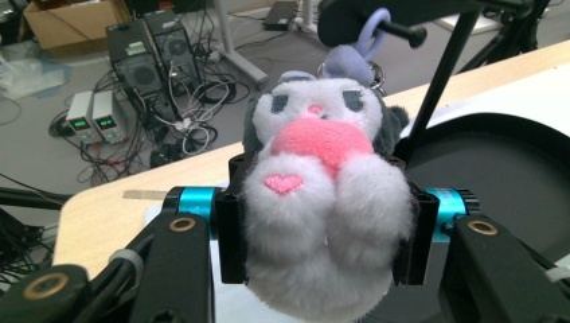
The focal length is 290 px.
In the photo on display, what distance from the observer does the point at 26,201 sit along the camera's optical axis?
35.82 inches

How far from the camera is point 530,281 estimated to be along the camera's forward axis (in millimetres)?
53

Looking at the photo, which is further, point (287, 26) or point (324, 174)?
point (287, 26)

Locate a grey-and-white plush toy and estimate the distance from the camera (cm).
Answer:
[323, 195], 7.0 cm

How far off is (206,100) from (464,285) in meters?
1.556

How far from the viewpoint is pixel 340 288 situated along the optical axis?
0.233 feet

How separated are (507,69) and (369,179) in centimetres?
54.0

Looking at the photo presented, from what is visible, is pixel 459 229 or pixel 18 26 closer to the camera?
pixel 459 229

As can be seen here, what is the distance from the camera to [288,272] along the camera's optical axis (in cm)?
7.2

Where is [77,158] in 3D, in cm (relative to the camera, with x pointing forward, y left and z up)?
(129.0, 92.7, 1.4)

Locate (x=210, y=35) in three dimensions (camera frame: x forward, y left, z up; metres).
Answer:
(1.985, 0.511, 0.857)

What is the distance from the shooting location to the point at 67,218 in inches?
12.59

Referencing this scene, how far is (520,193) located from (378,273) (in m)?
0.299

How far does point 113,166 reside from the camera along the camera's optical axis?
1240 millimetres

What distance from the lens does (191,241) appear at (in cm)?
6.6

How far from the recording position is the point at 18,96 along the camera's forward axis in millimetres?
1627

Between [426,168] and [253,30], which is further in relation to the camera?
[253,30]

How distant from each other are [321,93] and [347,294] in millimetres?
59
